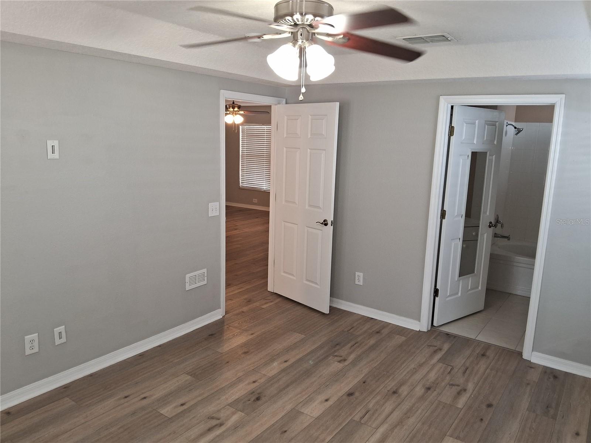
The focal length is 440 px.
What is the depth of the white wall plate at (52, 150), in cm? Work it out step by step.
Edges: (52, 140), (53, 159)
True size: about 11.9 cm
Apparent size = sqrt((53 - 52)^2 + (159 - 140)^2) = 19 px
Depth = focal length * true size / apparent size = 440 * 11.9 / 19 = 275.6 cm
